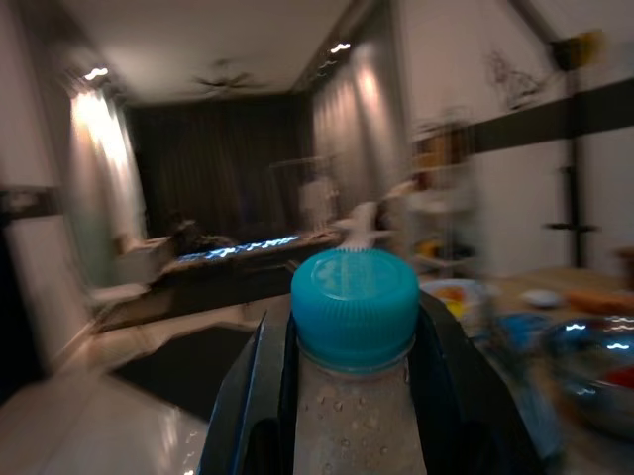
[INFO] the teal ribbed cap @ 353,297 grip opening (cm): 2.5
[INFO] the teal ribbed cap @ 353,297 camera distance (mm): 77
